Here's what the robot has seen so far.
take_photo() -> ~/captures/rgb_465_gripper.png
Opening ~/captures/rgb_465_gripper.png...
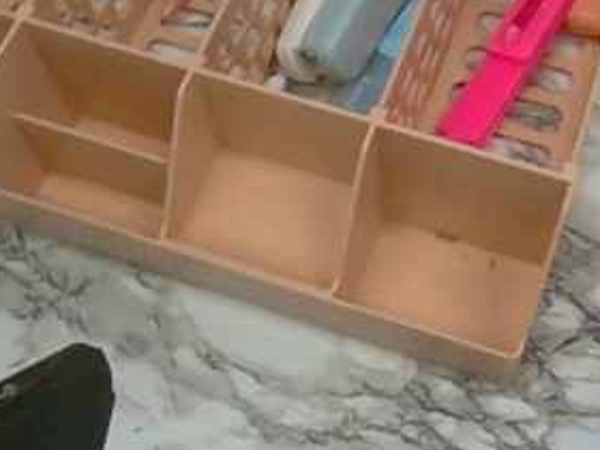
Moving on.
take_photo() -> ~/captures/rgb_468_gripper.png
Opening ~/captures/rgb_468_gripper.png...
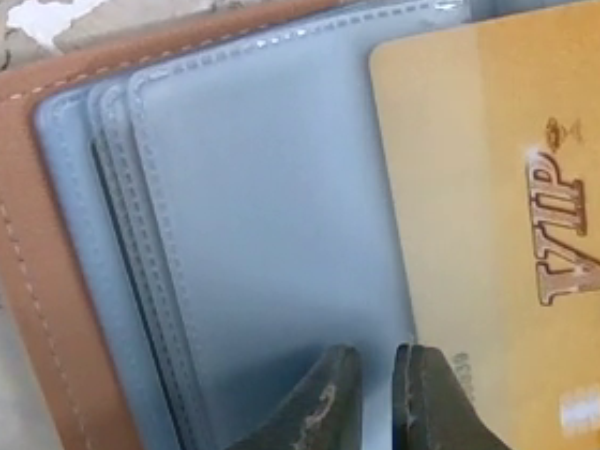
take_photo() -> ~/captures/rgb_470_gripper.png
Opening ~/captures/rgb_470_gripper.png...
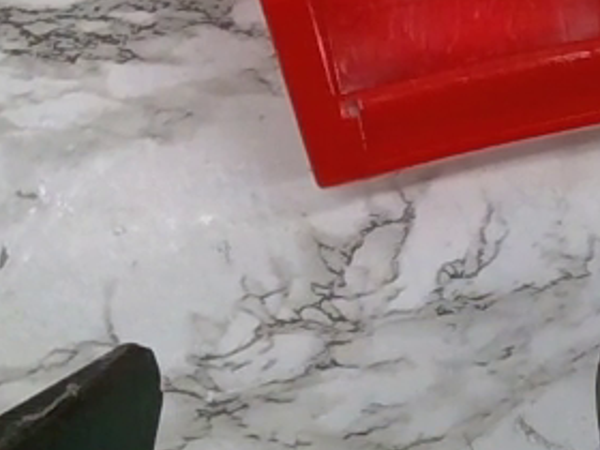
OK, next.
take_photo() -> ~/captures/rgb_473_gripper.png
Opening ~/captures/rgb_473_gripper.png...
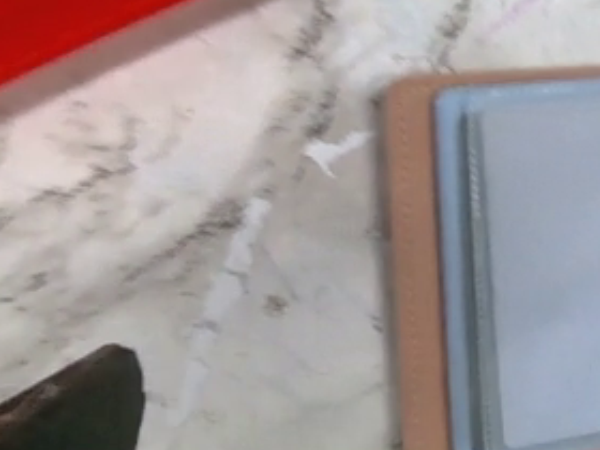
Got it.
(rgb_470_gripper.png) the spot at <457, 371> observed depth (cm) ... 27.2
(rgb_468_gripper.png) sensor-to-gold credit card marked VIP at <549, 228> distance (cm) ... 15.2
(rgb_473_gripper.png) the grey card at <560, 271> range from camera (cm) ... 22.5
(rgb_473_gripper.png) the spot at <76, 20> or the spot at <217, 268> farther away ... spot at <217, 268>
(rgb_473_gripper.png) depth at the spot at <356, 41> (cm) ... 22.2
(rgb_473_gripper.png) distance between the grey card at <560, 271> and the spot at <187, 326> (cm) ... 9.2
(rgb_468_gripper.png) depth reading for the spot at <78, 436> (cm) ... 14.3
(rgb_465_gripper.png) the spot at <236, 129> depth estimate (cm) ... 42.3
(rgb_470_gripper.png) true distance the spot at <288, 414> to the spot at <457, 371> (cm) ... 5.2
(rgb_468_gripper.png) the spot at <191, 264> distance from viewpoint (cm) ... 13.9
